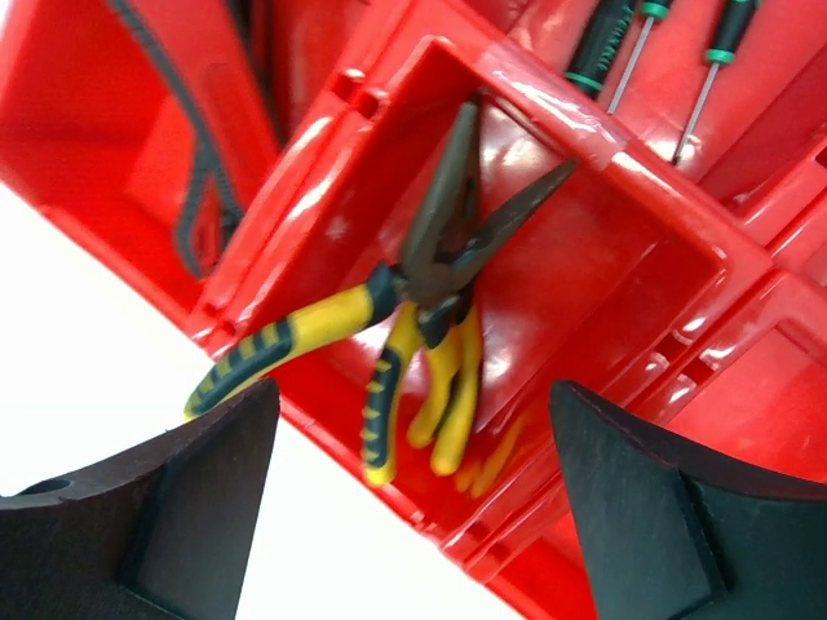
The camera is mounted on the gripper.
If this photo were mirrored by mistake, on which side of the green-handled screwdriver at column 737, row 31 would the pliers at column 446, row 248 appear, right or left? Right.
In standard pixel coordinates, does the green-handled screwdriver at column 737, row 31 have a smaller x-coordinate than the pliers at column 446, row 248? No.
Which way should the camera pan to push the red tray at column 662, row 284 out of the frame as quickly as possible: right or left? Left.
